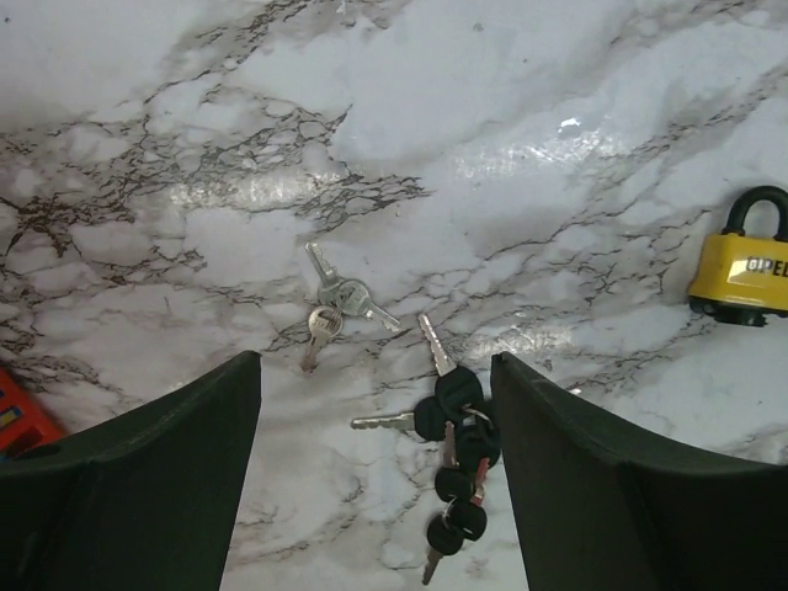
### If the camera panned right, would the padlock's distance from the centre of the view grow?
no

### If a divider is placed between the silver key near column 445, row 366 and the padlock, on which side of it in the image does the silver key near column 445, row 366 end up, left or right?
left

